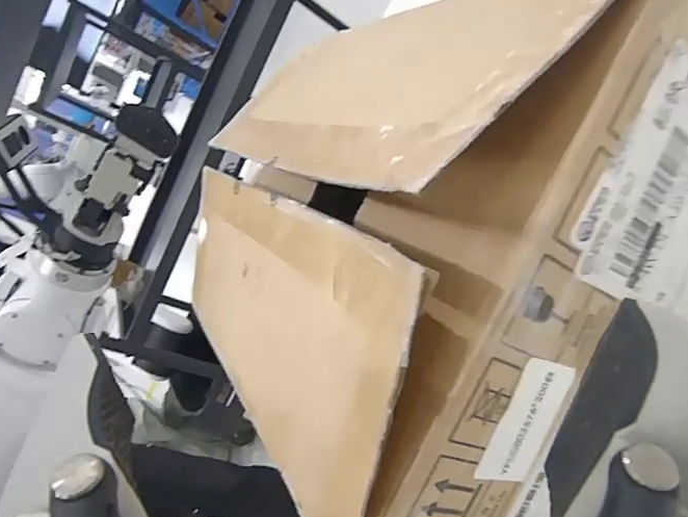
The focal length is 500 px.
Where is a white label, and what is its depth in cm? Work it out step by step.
Location: (524, 430)
Edge pixels: (501, 480), (556, 363)
Size in the image = √((556 - 501)² + (480 - 363)²) = 129 px
Physical size ≈ 5.4 cm
Depth = focal length · physical size / size in the image = 500 · 5.4 / 129 = 20.9 cm
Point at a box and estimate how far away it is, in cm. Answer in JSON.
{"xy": [560, 144], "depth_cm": 16.2}
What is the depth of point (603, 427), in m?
0.080
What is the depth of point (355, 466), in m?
0.179
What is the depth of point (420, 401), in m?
0.181
